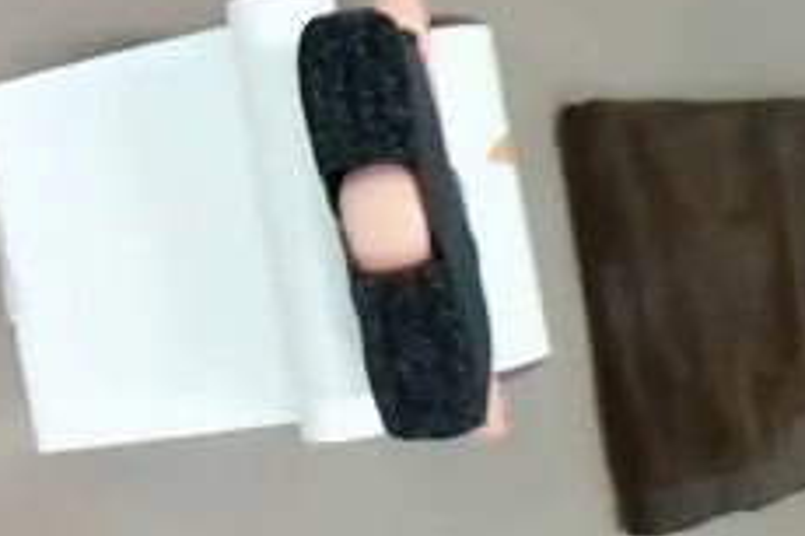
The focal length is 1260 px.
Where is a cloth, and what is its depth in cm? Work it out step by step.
Location: (715, 208)
Edge pixels: (702, 104), (761, 506)
Size in the image = √((761 − 702)² + (506 − 104)²) = 406 px
True size ≈ 16.1 cm
Distance from the camera = focal length × true size / size in the image = 1260 × 16.1 / 406 = 50.0 cm
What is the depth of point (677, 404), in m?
0.470
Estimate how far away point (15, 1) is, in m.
0.334
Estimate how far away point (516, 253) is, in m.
0.370
